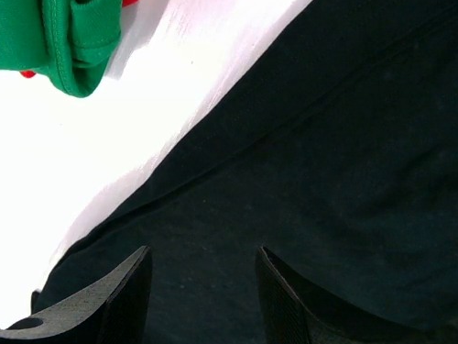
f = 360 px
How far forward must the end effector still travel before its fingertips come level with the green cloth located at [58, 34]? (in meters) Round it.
approx. 0.06 m
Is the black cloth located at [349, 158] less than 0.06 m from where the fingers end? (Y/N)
N
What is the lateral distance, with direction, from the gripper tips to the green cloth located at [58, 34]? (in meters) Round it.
0.06 m left
